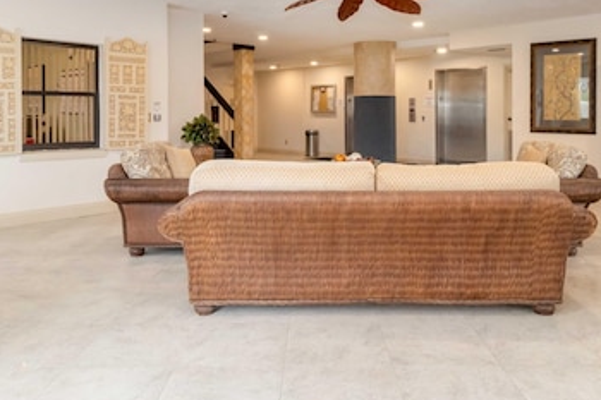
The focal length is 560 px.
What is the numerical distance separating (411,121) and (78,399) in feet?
35.7

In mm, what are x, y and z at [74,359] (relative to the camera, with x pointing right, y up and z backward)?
(-1029, -714, -2668)

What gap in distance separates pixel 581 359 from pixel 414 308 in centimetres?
92

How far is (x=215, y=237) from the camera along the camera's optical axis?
3.02 meters

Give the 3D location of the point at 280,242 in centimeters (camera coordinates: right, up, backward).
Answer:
(-10, -22, -302)

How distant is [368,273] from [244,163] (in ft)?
2.97

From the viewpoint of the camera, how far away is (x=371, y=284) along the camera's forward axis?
3.08 meters

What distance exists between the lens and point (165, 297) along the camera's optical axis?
11.5 feet

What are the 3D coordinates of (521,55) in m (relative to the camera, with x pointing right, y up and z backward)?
(3.31, 2.17, -8.04)

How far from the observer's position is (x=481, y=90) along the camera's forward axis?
11.0 m

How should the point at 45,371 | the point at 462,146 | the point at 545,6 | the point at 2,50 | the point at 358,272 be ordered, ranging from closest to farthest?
the point at 45,371
the point at 358,272
the point at 2,50
the point at 545,6
the point at 462,146

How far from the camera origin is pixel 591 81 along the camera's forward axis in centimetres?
734

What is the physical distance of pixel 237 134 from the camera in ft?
30.5

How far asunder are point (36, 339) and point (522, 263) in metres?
2.53

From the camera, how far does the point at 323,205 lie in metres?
2.89

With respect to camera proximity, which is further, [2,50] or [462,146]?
[462,146]

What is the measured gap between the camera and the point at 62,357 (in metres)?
2.69

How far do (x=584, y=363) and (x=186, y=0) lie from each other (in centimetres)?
562

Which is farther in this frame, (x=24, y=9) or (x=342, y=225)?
(x=24, y=9)

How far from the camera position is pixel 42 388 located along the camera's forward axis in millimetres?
2396

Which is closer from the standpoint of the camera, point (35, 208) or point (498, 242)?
point (498, 242)

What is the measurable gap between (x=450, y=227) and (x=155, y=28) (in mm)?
4878

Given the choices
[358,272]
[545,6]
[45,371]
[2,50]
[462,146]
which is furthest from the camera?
[462,146]
